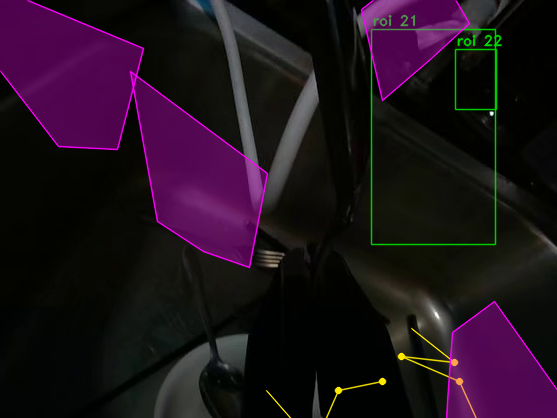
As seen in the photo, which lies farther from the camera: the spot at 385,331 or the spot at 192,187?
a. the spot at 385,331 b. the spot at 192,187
b
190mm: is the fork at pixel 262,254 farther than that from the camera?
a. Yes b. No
a
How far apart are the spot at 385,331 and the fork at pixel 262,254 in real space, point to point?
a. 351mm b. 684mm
a
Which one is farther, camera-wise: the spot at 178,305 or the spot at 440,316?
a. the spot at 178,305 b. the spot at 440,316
b
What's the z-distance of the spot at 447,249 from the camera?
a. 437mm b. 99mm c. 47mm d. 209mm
a
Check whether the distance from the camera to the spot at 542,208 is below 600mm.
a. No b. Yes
b
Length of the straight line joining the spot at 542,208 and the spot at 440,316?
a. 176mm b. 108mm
a
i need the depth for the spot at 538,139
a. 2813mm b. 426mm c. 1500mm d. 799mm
b
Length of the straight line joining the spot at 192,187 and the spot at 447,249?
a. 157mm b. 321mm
b
